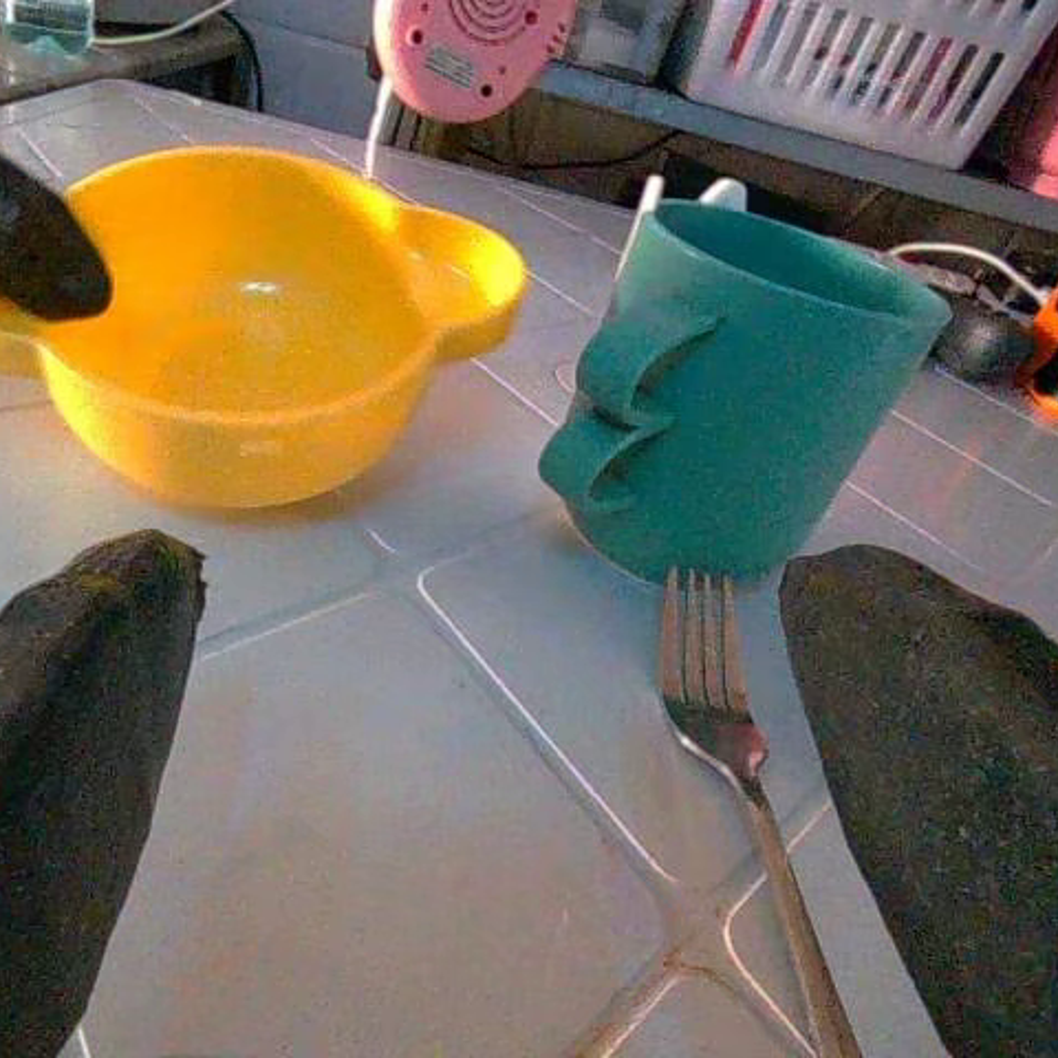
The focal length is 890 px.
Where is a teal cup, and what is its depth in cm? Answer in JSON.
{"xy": [743, 369], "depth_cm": 20.8}
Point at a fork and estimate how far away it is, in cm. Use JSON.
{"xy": [699, 651], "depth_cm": 22.9}
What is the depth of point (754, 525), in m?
0.23
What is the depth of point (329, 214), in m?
0.27
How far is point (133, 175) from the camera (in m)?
0.25
